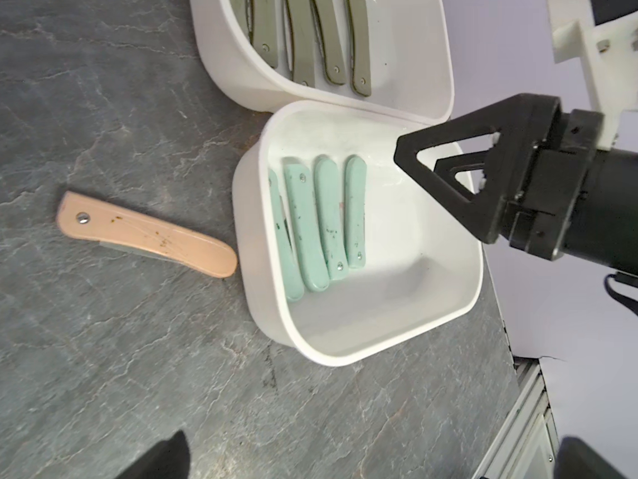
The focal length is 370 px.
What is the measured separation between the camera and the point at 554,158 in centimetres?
15.1

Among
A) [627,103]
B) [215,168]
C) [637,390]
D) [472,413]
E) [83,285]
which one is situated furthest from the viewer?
[637,390]

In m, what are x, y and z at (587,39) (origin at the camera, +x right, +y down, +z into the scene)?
(0.125, -0.087, 0.163)

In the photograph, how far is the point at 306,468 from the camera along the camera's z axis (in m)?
0.289

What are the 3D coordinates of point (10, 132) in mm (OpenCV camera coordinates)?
(-154, -50, 210)

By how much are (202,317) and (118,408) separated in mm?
64

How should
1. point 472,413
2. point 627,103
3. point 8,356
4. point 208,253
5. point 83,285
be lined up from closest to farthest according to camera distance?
point 627,103 < point 8,356 < point 83,285 < point 208,253 < point 472,413

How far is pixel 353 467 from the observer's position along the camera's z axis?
0.317 metres

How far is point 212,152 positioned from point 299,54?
0.379 ft

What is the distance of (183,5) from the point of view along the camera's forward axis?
0.902 feet

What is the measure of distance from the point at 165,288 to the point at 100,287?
3.4 centimetres

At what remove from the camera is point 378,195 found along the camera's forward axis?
1.226ft

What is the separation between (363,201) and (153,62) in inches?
7.57

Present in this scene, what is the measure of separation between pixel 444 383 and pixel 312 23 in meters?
0.371

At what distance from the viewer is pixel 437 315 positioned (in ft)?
1.067

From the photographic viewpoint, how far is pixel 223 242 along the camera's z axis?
0.862ft

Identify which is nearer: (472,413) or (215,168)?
(215,168)

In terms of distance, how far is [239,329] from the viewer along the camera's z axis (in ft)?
0.889

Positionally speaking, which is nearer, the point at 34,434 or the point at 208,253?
the point at 34,434

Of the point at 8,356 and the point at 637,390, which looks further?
the point at 637,390

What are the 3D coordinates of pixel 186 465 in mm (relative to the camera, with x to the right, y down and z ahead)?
(-34, 56, 102)

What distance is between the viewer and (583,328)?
0.508 meters

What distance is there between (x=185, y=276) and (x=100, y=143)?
8.7cm
